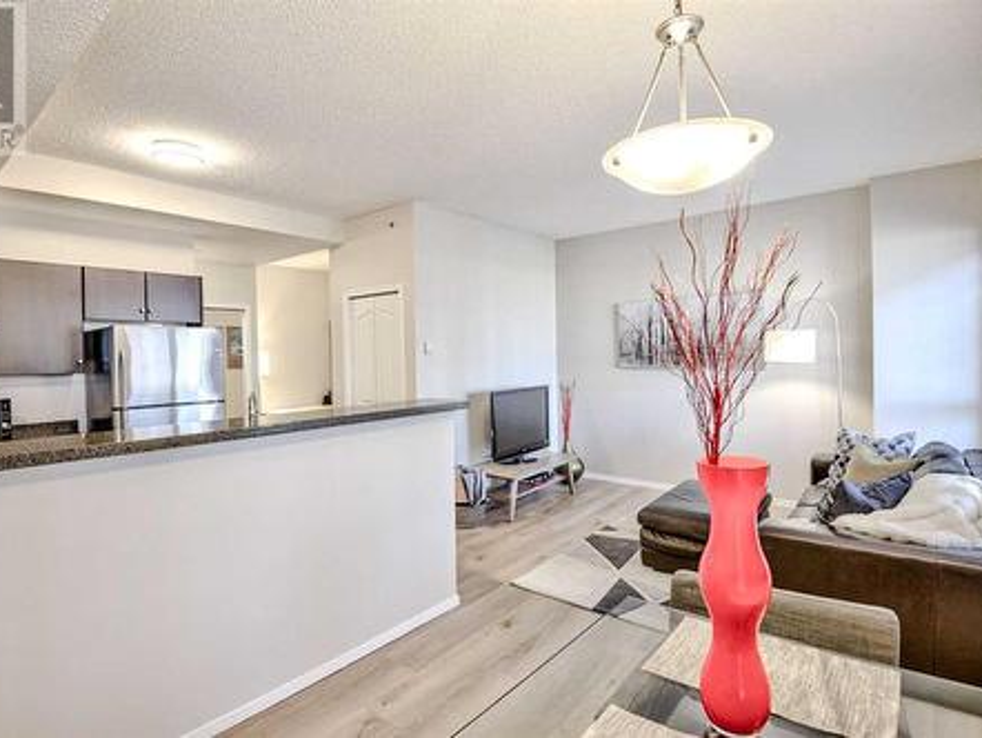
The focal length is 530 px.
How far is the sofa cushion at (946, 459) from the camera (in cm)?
272.3
